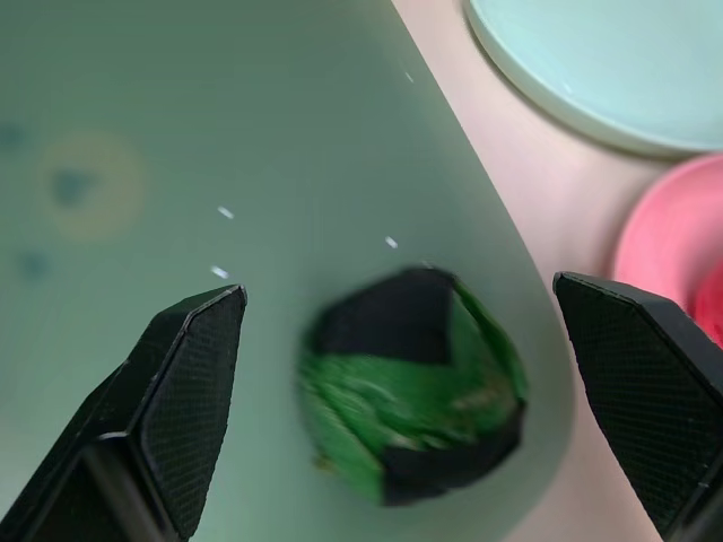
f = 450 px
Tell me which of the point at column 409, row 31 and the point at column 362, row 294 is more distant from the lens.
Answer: It would be the point at column 409, row 31.
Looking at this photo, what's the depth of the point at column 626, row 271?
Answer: Close to 18.3 centimetres.
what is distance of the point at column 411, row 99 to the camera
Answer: I'd say 21.1 centimetres.
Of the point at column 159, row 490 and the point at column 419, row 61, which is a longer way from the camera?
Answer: The point at column 419, row 61 is deeper.
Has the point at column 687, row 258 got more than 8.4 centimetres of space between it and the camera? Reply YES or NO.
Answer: YES
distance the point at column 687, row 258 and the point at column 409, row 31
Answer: Around 17.0 centimetres, point to point.
